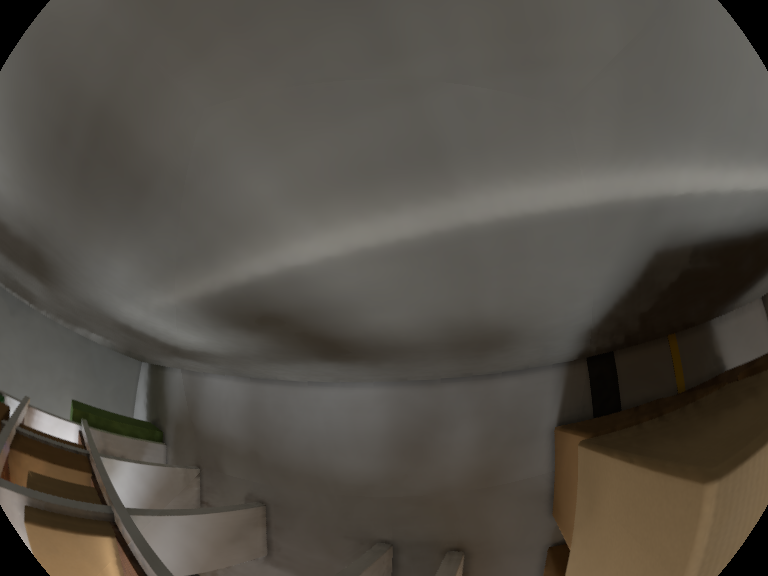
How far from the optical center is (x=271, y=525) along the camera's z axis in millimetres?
946

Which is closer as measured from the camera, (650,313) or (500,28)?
(500,28)

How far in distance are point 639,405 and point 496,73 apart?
3.894 ft

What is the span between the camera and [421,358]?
684 millimetres

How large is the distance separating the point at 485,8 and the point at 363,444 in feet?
4.140

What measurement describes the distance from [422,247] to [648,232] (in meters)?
0.276

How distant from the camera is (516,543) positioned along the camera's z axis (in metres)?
0.578

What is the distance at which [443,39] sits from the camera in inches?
3.57

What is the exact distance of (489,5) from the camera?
0.068 meters

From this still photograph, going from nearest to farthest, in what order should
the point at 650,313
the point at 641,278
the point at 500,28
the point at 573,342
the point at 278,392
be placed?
the point at 500,28 → the point at 641,278 → the point at 650,313 → the point at 573,342 → the point at 278,392

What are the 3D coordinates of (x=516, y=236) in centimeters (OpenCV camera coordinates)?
(12.8, -5.0, 23.1)

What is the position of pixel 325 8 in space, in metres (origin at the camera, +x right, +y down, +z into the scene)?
(-0.028, -0.136, 0.075)

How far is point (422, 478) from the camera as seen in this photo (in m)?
0.862

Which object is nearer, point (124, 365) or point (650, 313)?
point (650, 313)

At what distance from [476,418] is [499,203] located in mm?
944

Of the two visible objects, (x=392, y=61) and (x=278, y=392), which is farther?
(x=278, y=392)

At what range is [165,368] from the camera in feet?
6.558

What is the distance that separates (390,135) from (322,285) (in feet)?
0.724

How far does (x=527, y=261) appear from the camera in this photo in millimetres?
267

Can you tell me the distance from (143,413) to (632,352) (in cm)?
414.1

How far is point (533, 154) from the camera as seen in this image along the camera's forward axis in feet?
0.489

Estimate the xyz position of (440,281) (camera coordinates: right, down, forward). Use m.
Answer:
(0.068, -0.008, 0.314)

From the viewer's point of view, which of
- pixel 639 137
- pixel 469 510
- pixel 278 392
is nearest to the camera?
pixel 639 137
